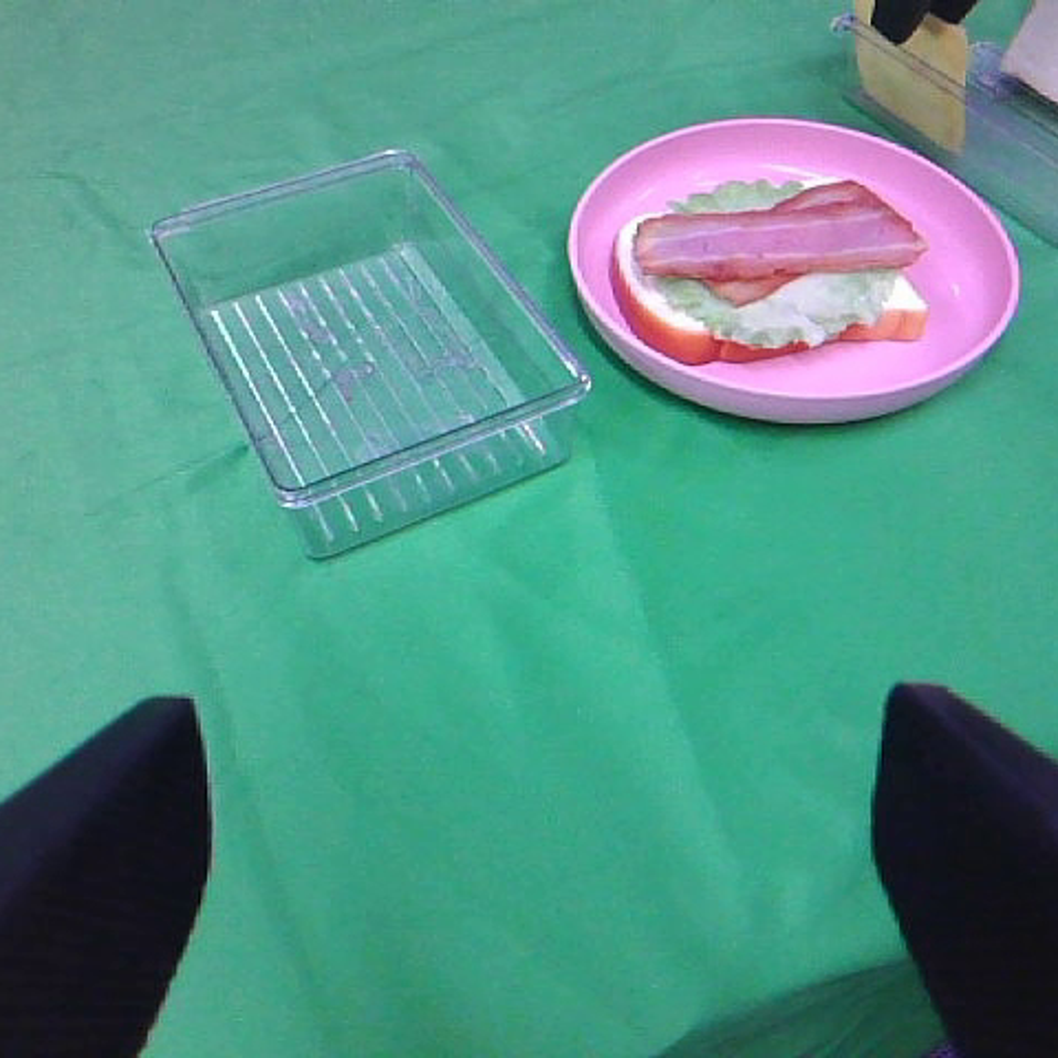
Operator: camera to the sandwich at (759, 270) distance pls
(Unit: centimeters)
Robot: Estimated at 50.5 cm.
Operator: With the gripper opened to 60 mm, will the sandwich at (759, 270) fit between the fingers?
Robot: No.
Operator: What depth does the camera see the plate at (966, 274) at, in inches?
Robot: It's about 21.0 in away.
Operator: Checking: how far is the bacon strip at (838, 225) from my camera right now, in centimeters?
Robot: Maybe 52.0 cm.
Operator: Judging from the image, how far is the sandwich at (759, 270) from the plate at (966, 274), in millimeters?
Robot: Just about 109 mm.
